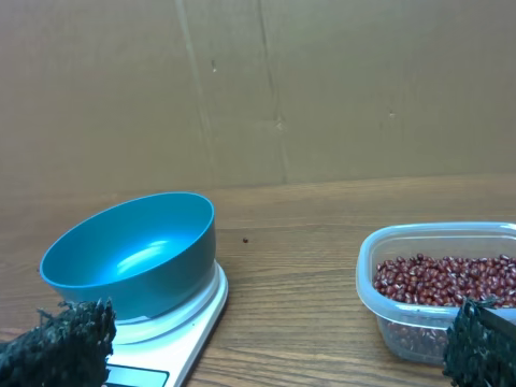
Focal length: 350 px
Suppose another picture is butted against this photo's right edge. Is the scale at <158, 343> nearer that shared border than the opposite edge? No
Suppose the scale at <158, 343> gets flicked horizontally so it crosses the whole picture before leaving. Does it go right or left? Right
